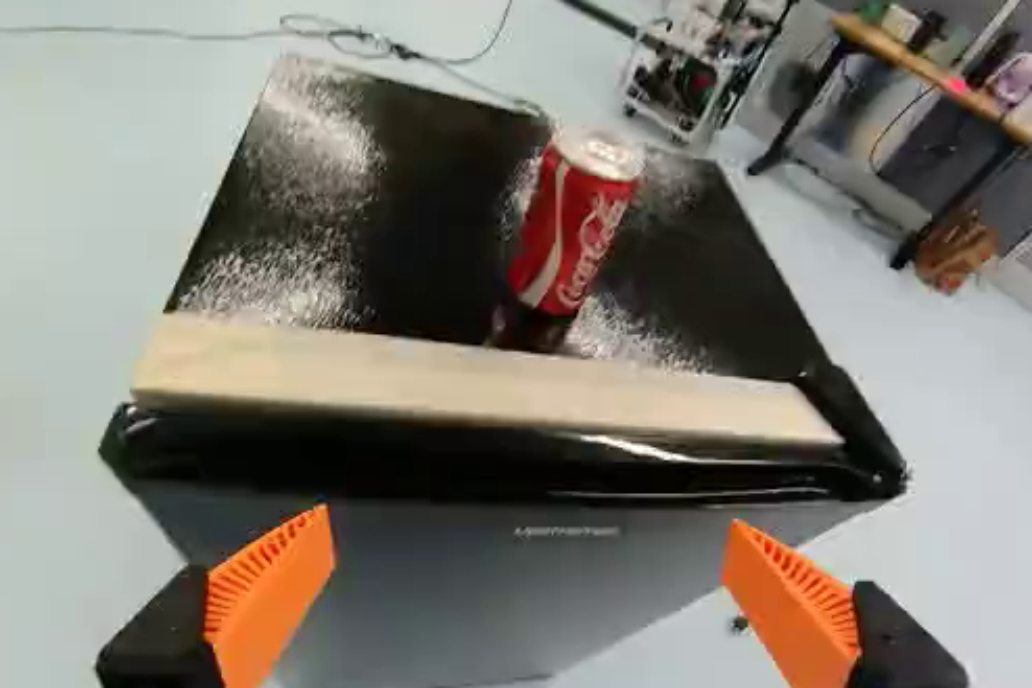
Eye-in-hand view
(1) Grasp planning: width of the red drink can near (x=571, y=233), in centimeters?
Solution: Approx. 5.9 centimeters.
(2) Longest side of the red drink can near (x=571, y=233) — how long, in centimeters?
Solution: Approx. 13.4 centimeters.
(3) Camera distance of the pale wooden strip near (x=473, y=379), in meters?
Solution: Approx. 0.308 meters.
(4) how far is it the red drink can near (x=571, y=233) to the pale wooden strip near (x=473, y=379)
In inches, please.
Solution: Approx. 4.2 inches.
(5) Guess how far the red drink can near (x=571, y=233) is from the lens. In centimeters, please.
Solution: Approx. 29.9 centimeters.
